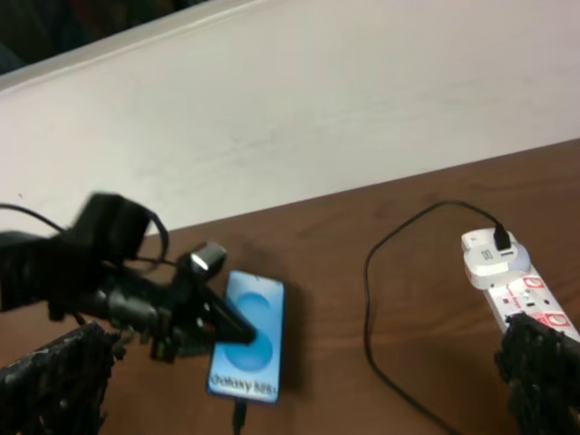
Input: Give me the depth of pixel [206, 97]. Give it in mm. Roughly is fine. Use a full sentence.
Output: Seen from the camera, pixel [206, 97] lies at a depth of 668 mm.
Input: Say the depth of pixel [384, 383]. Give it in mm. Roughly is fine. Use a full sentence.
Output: Pixel [384, 383] appears at a camera distance of 443 mm.
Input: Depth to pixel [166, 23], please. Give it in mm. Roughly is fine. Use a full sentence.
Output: The scene depth at pixel [166, 23] is 641 mm.
